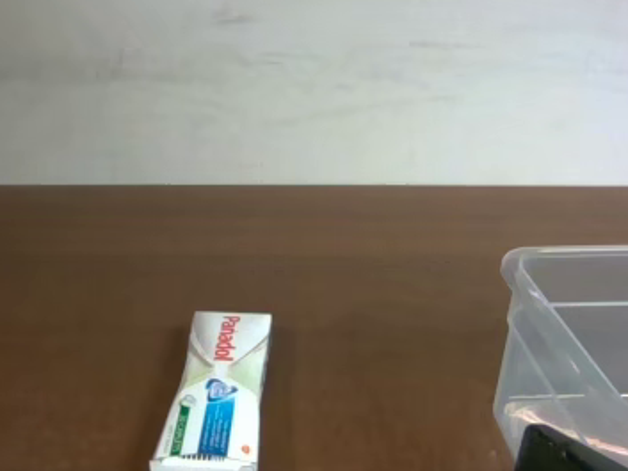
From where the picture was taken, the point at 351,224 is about 21.7 in away.
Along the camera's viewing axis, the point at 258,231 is 21.0 in out.
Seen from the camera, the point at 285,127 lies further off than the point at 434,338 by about 7.6 in.
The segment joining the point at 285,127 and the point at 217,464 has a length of 15.7 in.
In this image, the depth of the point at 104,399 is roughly 13.1 in.
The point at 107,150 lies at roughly 23.4 in from the camera.
